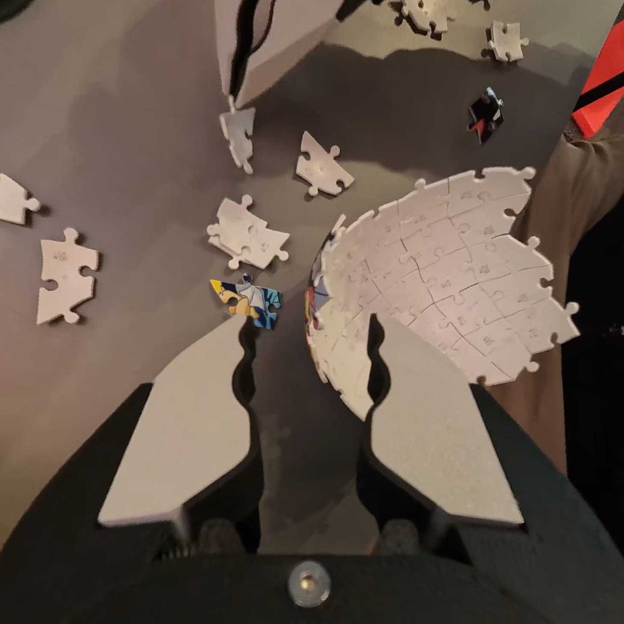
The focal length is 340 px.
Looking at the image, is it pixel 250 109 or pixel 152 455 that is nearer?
pixel 152 455

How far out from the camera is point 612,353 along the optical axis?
237mm

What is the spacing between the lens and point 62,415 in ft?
0.536

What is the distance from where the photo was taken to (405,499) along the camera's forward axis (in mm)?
62

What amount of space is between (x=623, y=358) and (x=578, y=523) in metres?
0.237

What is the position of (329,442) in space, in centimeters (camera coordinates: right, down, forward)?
(1.0, 8.2, 20.7)

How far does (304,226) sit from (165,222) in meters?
0.078

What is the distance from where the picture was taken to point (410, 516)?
0.062m

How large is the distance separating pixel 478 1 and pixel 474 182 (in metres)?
0.198

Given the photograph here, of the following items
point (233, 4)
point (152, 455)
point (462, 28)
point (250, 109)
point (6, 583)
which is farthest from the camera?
point (462, 28)

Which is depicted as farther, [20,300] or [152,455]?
[20,300]

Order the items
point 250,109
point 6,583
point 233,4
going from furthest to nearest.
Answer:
point 250,109 → point 233,4 → point 6,583

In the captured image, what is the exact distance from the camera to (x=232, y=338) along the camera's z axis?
109 millimetres

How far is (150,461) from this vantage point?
0.068m

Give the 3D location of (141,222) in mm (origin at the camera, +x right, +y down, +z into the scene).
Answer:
(-89, -45, 185)

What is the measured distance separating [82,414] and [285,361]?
10.7cm

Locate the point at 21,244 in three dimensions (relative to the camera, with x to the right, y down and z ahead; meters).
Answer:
(-0.138, -0.031, 0.167)

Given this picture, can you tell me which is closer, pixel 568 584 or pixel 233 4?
pixel 568 584

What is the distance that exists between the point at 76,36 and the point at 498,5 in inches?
11.46

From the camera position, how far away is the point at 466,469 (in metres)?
0.066

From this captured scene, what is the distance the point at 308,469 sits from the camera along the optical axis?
0.201 metres

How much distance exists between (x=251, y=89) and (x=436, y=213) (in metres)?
0.112

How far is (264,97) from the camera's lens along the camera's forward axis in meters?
0.215
